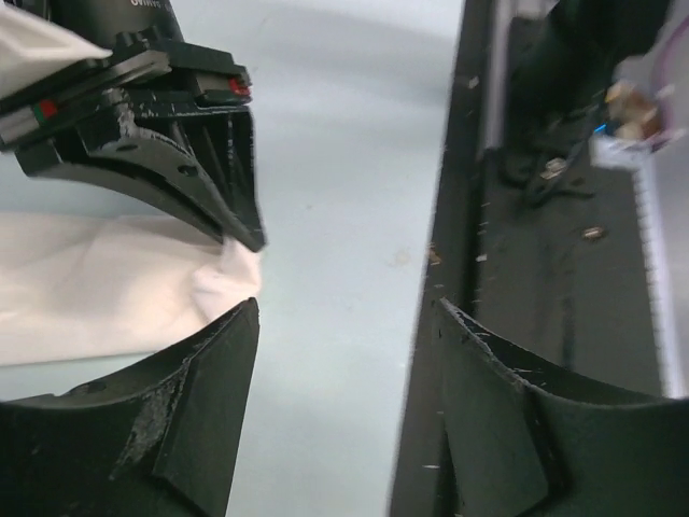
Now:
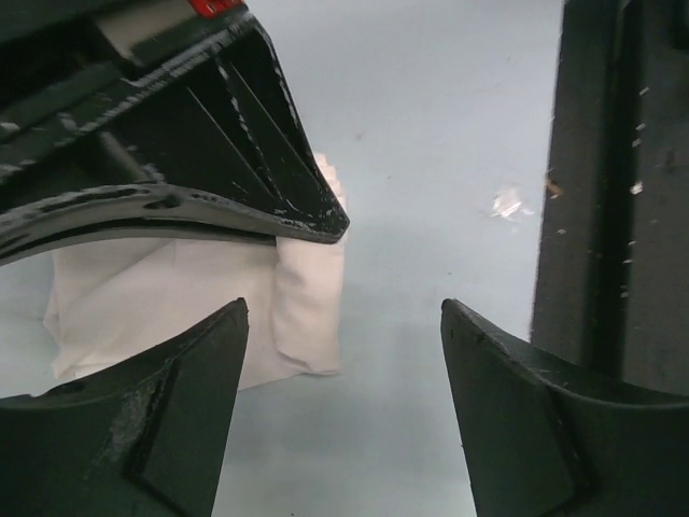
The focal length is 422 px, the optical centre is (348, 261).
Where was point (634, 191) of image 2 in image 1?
[478, 259]
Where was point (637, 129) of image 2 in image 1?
[482, 225]
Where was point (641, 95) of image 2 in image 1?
[484, 205]
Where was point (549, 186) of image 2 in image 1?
[432, 256]
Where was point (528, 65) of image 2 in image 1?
[420, 181]
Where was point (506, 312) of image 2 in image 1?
[397, 328]
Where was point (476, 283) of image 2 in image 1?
[378, 307]
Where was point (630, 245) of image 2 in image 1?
[478, 291]
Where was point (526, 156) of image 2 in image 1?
[416, 232]
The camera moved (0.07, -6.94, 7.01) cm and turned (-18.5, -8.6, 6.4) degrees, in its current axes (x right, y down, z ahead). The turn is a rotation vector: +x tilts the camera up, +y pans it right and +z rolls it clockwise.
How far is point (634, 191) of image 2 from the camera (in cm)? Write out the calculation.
In image 1: (478, 259)
Lens distortion: small
With the camera's turn undone = (478, 259) rotated by (18.5, 8.6, -6.4) degrees = (553, 92)
Parallax in y = 92 - 191 = -99 px
Pixels from centre = 92 - 261 = -169 px
Depth = (focal length · move down - pixels from centre · move ahead) / parallax = (422 · (-6.94) - (-169) · 7.01) / (-99) = (-2928.68 - (-1184.69)) / (-99) = -1743.99 / (-99) = 17.6 cm
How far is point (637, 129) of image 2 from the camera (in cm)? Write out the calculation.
In image 1: (482, 225)
Lens distortion: small
With the camera's turn undone = (482, 225) rotated by (18.5, 8.6, -6.4) degrees = (559, 49)
Parallax in y = 49 - 129 = -80 px
Pixels from centre = 49 - 261 = -212 px
Depth = (focal length · move down - pixels from centre · move ahead) / parallax = (422 · (-6.94) - (-212) · 7.01) / (-80) = (-2928.68 - (-1486.12)) / (-80) = -1442.56 / (-80) = 18.0 cm
